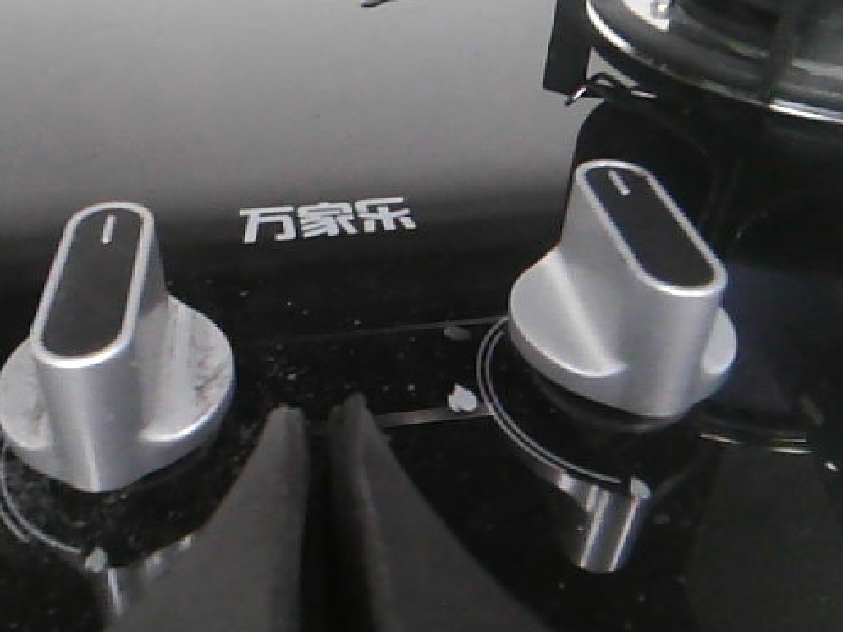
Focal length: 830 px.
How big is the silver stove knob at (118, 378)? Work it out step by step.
Real span: about 4.0 cm
Endpoints: (71, 486), (163, 278)
Apparent span = sqrt((163 - 71)^2 + (486 - 278)^2) = 227 px
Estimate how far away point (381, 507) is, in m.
0.09
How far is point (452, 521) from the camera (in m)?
0.15
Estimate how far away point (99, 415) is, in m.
0.13
